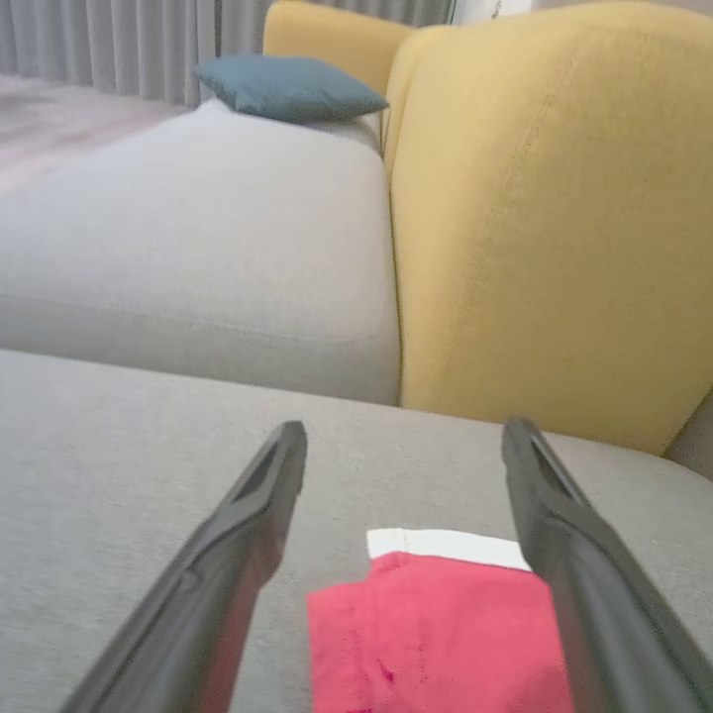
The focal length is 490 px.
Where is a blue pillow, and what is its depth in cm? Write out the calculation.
Pixel: (297, 90)
Edges: (205, 85), (377, 93)
Size in the image = √((377 - 205)² + (93 - 85)²) = 172 px
Physical size ≈ 51.4 cm
Depth = focal length · physical size / size in the image = 490 · 51.4 / 172 = 146.4 cm
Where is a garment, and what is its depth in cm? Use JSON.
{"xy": [433, 637], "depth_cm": 18.4}
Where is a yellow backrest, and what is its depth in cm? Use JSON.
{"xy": [614, 145], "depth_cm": 35.8}
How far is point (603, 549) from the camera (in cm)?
7.3
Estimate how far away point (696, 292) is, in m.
0.422
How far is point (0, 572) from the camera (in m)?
0.209
